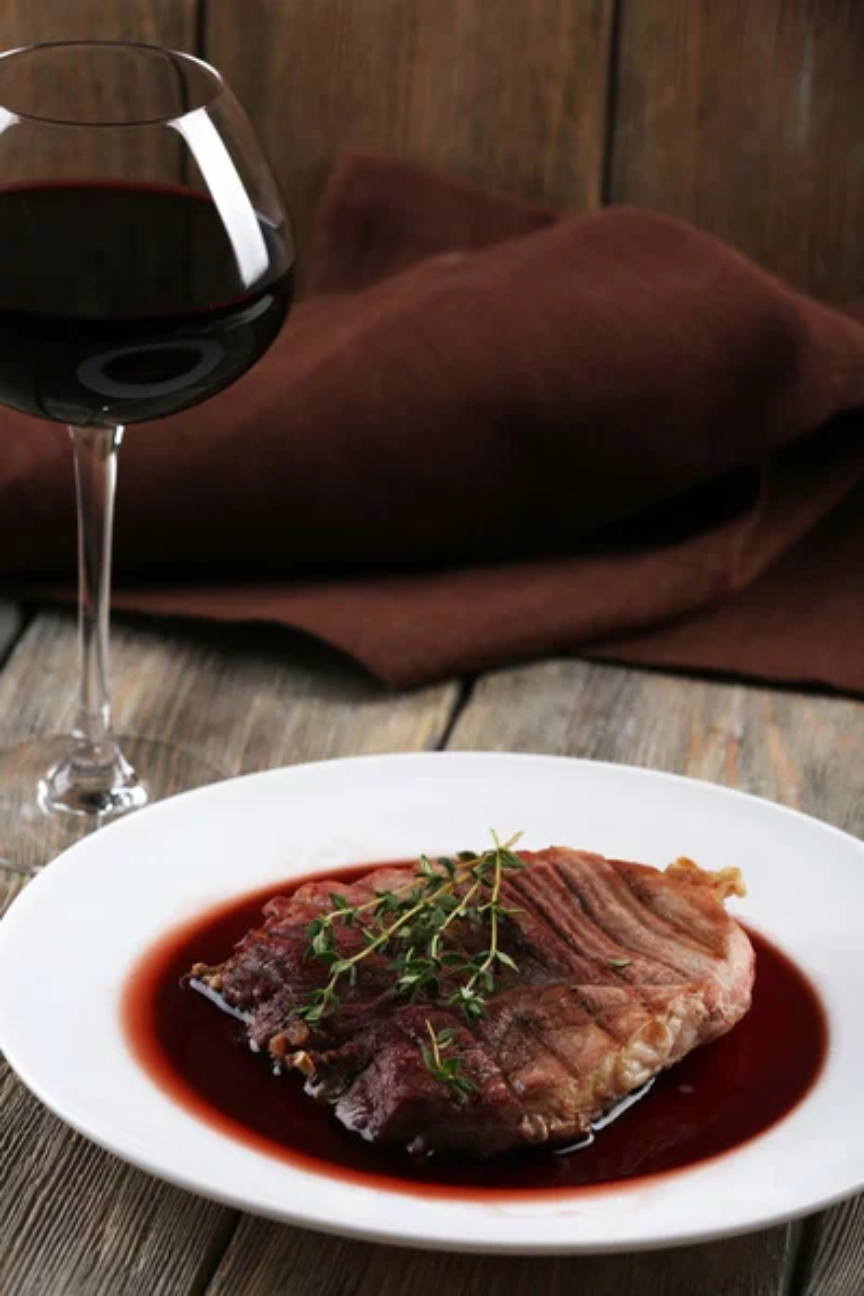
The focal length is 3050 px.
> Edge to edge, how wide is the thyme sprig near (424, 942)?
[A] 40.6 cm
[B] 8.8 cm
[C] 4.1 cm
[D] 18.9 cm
[C]
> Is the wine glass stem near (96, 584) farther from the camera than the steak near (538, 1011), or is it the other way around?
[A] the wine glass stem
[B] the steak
[A]
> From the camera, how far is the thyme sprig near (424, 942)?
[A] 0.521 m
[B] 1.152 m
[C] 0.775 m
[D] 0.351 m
[C]
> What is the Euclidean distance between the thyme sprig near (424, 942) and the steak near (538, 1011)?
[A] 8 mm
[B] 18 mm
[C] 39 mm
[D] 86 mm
[C]
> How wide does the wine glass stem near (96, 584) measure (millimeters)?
10 mm
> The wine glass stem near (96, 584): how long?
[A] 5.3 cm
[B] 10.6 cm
[B]
